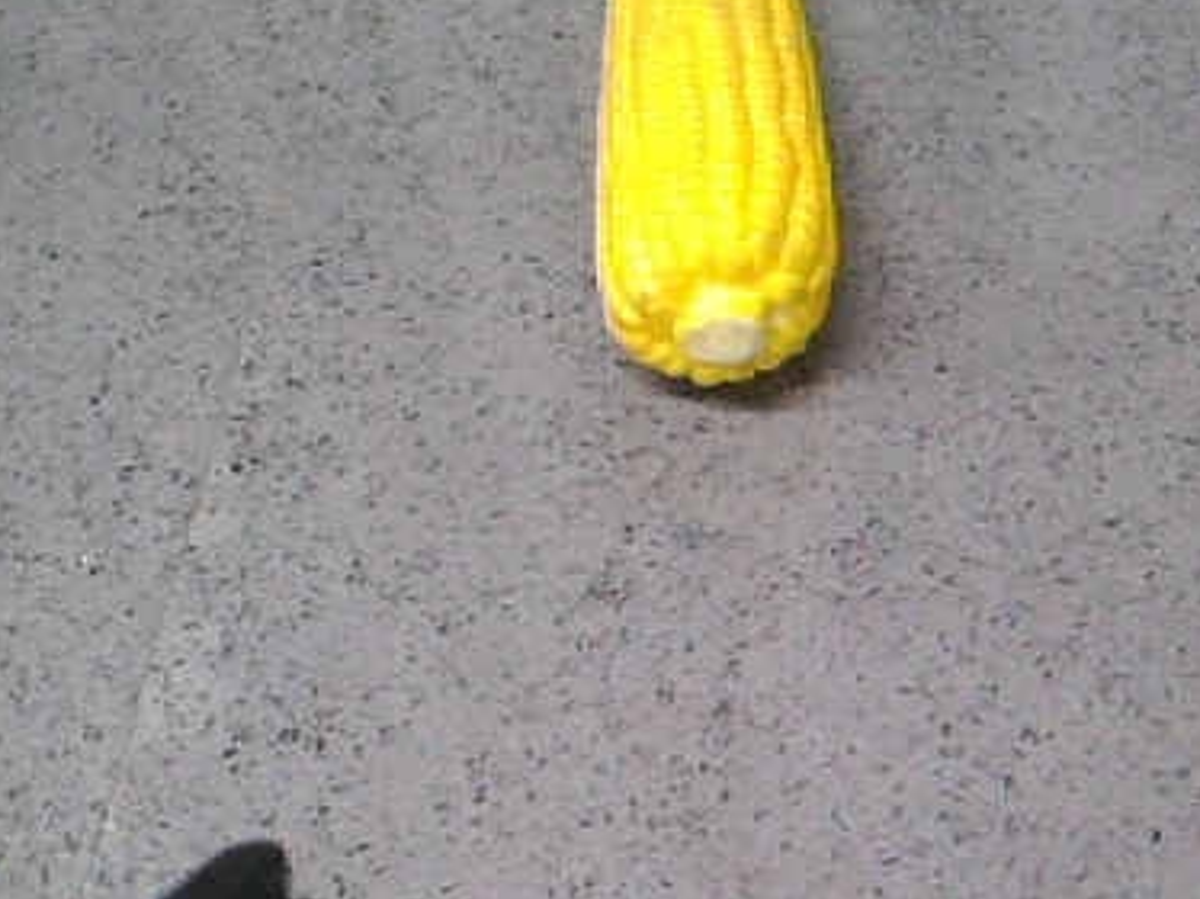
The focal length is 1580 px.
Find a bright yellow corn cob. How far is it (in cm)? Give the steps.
Location: (713, 165)
Edge pixels: (601, 110), (819, 110)
Span in pixels = 819 - 601 = 218 px
Physical span ≈ 4.8 cm
Depth = focal length * physical span / span in pixels = 1580 * 4.8 / 218 = 34.8 cm
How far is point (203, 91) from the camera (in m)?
0.405
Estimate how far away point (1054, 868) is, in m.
0.280
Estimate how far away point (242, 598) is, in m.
0.313
